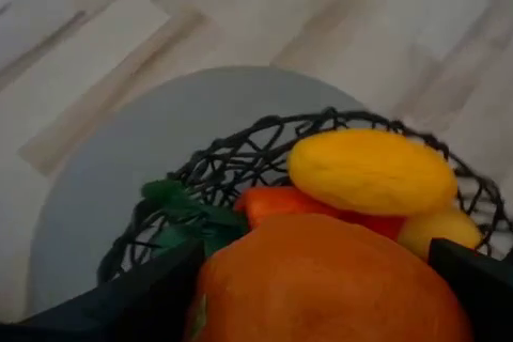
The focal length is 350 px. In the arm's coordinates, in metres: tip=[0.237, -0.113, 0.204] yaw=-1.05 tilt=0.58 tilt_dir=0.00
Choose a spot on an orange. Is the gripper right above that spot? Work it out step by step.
Orange: pixel (329, 305)
Going straight down, the gripper lands at: (320, 255)
Error right in the image ~ -0.013 m, after correcting for the viewing angle (in raw pixels, the point is right of the landing spot)
Error up in the image ~ -0.009 m
Image right, in the arm's axes = (cos(yaw), sin(yaw)) = (cos(-1.05), sin(-1.05)) = (0.498, -0.867)
Image up, in the arm's axes = (-sin(yaw), cos(yaw)) = (0.867, 0.498)
Move = error right * image right + error up * image up = -0.013 * (0.498, -0.867) + (-0.009) * (0.867, 0.498) = (-0.014, 0.007) m
Goal = tip + move = (0.237, -0.113) + (-0.014, 0.007) = (0.223, -0.106) m
Length of the move = sqrt((-0.014)**2 + 0.007**2) = 0.016 m
Lined up (within 0.02 m)? 0.016 < 0.02, so yes
